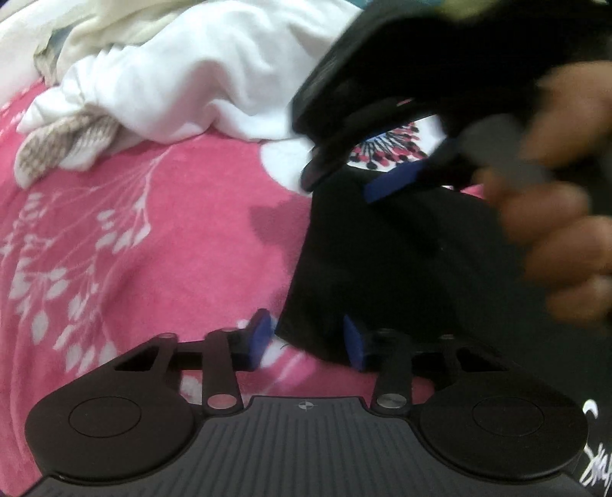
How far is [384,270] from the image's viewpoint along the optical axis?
18.2cm

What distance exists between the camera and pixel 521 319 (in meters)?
0.18

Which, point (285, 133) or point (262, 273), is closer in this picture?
point (262, 273)

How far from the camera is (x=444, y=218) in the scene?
0.708ft

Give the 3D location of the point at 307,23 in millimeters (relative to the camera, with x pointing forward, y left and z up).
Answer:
(192, -1, 205)

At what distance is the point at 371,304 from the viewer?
169mm

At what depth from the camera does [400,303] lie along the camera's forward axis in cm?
17.0

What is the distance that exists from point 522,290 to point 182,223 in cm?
27.8

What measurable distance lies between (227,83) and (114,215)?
147 mm

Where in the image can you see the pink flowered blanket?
[153, 249]

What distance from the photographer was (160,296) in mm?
163

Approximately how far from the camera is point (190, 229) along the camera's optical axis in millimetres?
193

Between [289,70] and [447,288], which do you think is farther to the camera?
[289,70]

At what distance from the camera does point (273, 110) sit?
0.805 feet

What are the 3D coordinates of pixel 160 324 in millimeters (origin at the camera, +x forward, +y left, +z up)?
(153, 88, -42)

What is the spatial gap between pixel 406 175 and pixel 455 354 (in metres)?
0.12

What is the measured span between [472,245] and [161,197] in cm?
25.5

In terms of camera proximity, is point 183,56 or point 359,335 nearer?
point 359,335

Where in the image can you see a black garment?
[383, 260]
